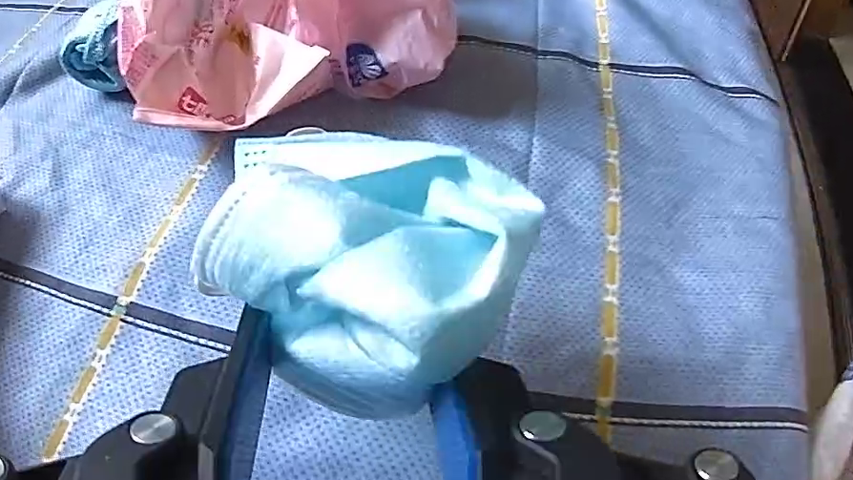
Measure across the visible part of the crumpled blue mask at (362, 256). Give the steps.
Real span ~ 5.5 cm
Opposite edges: (289, 384), (429, 142)
Span in pixels = sqrt((429 - 289)**2 + (384 - 142)**2) = 280 px
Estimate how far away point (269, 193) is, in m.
0.106
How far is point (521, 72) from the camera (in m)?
0.256
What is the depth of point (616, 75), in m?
0.254
